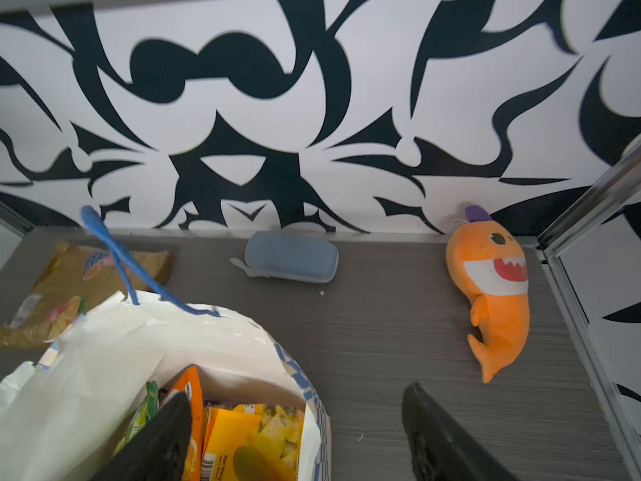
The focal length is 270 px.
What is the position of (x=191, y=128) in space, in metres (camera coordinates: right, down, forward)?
(-0.208, -0.167, 0.417)

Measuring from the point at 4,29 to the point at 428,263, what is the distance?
0.698 metres

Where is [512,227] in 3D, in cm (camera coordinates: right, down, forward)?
(37.3, -2.3, 55.8)

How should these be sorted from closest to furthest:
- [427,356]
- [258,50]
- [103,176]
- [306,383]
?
1. [306,383]
2. [258,50]
3. [427,356]
4. [103,176]

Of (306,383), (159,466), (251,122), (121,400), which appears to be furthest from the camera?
(251,122)

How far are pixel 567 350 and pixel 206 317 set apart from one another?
20.85 inches

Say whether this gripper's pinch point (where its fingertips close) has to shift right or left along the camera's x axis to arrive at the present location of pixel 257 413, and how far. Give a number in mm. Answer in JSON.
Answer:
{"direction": "left", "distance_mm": 70}

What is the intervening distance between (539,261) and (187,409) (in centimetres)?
63.7

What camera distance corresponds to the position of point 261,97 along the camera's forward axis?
0.373 meters

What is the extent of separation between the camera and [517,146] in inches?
16.52

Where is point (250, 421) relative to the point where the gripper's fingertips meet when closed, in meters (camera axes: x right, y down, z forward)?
(-0.077, 0.149, 0.216)

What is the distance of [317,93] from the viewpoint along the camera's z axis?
1.204 feet

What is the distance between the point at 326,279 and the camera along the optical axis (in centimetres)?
47.7

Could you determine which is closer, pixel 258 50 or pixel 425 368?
pixel 258 50

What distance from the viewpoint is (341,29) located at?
12.17 inches

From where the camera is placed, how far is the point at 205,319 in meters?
0.224

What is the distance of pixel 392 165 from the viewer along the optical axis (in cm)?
45.6

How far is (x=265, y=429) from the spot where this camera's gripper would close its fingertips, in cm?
27.3

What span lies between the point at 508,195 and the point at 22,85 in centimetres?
78.8

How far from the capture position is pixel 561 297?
1.676ft

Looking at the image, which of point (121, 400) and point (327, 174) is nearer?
point (121, 400)

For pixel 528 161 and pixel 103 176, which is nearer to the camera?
pixel 528 161

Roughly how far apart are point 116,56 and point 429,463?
0.486m

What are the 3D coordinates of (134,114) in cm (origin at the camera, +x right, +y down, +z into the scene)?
(-29.2, -18.3, 39.9)

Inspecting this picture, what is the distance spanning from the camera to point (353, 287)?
500mm

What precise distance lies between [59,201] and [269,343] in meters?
0.677

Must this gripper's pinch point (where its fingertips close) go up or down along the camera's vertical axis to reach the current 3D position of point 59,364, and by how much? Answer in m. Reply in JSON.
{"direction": "down", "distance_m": 0.048}
